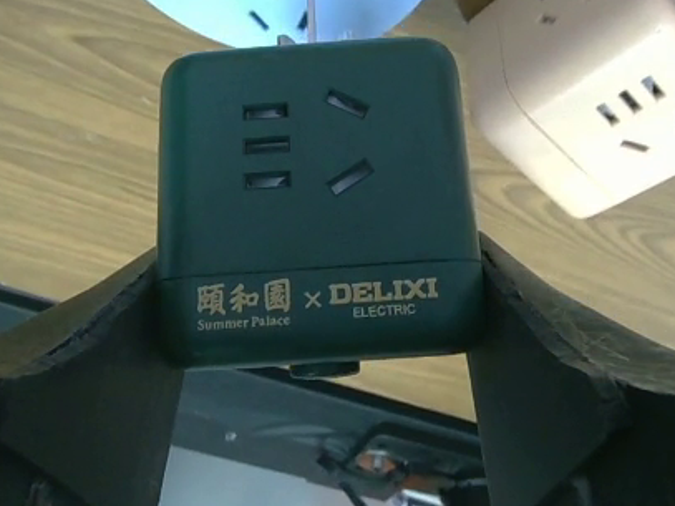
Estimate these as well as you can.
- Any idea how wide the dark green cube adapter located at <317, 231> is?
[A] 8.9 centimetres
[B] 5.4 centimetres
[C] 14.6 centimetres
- B
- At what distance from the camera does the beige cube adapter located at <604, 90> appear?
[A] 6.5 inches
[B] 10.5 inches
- A
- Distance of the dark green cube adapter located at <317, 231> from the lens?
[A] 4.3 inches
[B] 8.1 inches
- A
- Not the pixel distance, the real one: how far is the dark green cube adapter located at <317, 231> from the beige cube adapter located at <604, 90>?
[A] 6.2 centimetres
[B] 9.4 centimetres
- B
